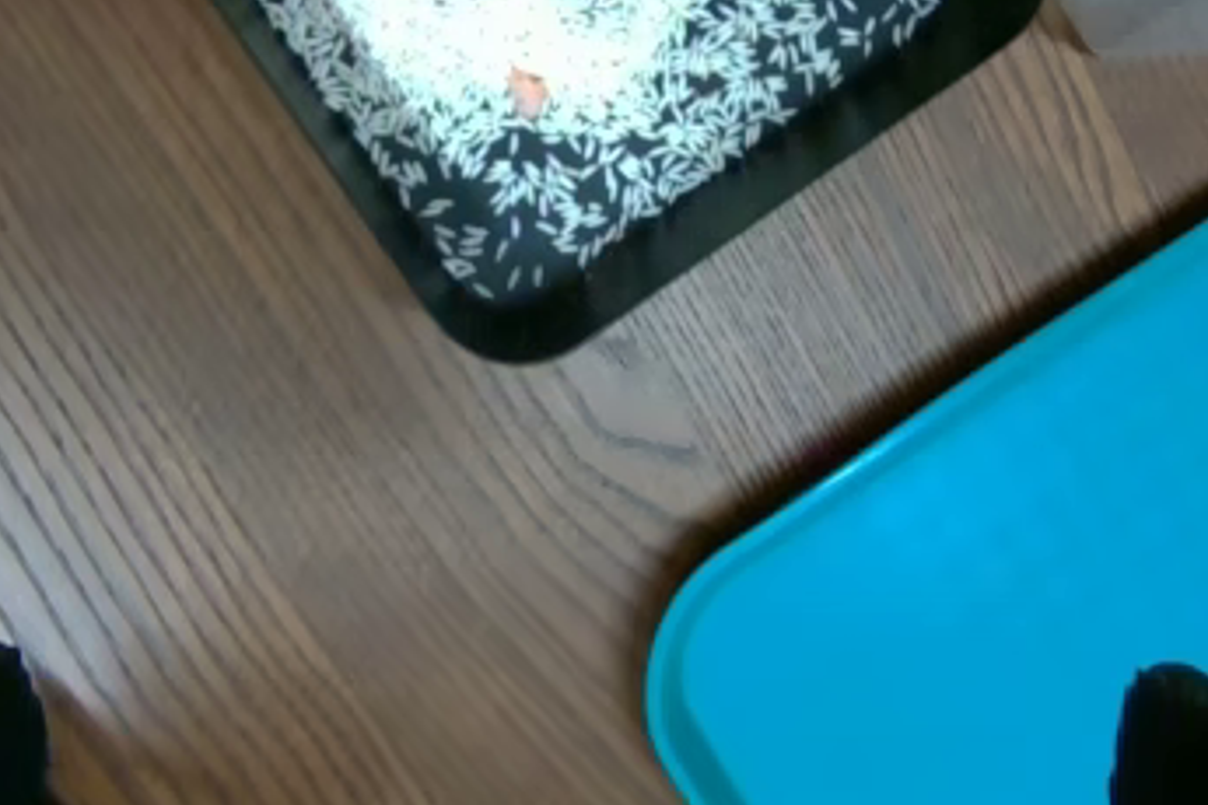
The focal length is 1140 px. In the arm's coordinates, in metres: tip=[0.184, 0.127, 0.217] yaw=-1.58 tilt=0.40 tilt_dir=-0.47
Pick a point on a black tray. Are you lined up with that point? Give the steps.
Black tray: at (519, 323)
Where the gripper would land: (425, 348)
Offset right in the image ≈ 0.026 m
Offset up in the image ≈ 0.006 m
Image right, in the arm's axes = (cos(yaw), sin(yaw)) = (cos(-1.58), sin(-1.58)) = (-0.009, -1.000)
Image up, in the arm's axes = (-sin(yaw), cos(yaw)) = (1.000, -0.009)
Move = offset right × image right + offset up × image up = 0.026 × (-0.009, -1.000) + 0.006 × (1.000, -0.009) = (0.006, -0.026) m
Target = tip + move = (0.184, 0.127) + (0.006, -0.026) = (0.190, 0.101) m
Distance to move = √(0.006² + (-0.026)²) = 0.027 m
Lined up (within 0.02 m)? 0.027 ≥ 0.02, so no
